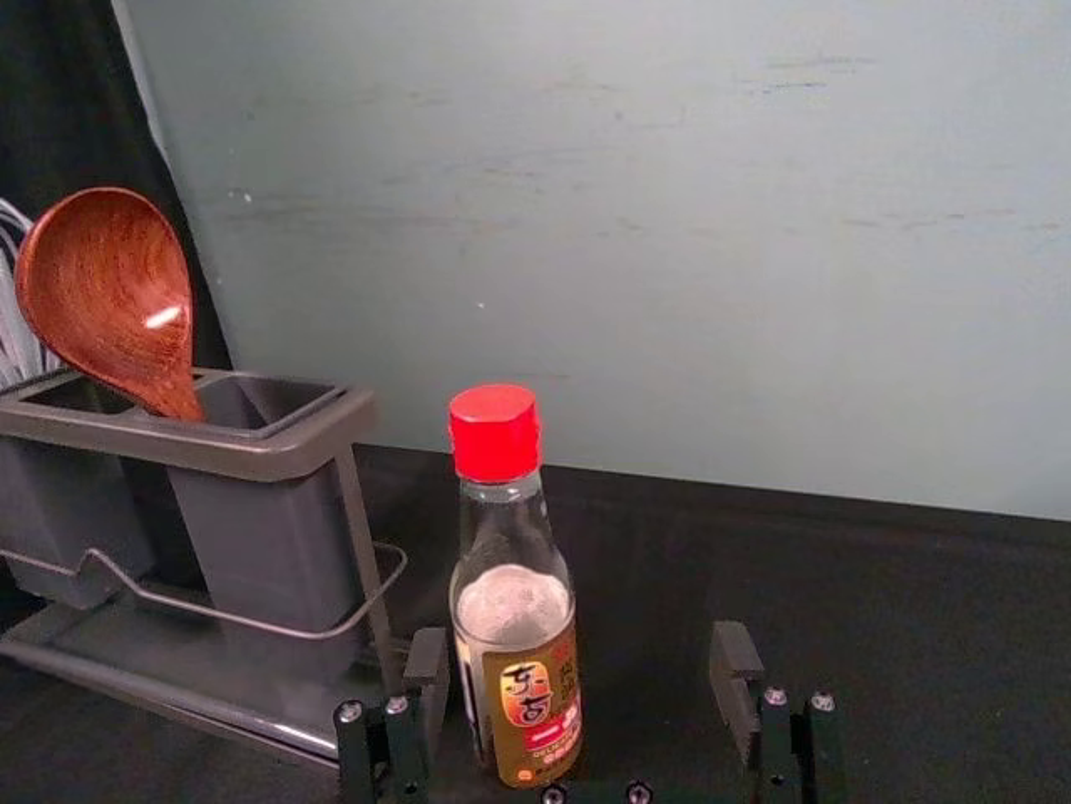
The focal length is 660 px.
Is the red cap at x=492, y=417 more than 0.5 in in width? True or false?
true
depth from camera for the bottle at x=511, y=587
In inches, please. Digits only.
9.2
